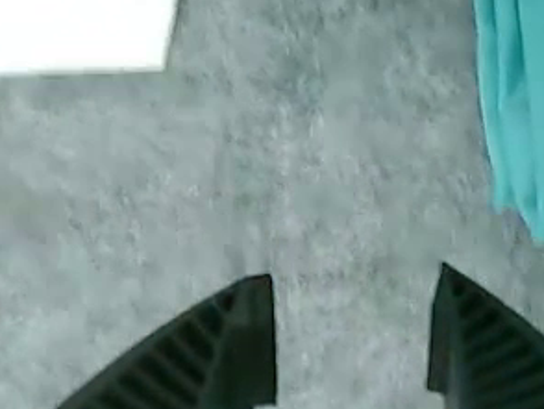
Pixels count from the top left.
Query: Straight-line distance, the spot at 520,39 to the spot at 197,385, in centimetres? No need to be exact.
Result: 16
Query: How long would a straight line from the spot at 467,97 to the spot at 541,248 be, in centimetres? No need to be exact.
Result: 5
Query: Tell me how far into the scene the spot at 197,385 sits, measured from the camera. Measure in centimetres. No need to be exact.
Result: 11
Query: Distance of the spot at 171,297 from the lens, in centimetres? No need to be exact.
Result: 26
Query: does the spot at 141,137 exceed 60 centimetres in distance from the camera
True or false?
Result: false
Query: At what distance from the camera does the spot at 520,39 appear, in centimetres? No need to be exact.
Result: 23
Query: depth of the spot at 404,160
Measure in centimetres. No need to be exact.
Result: 24
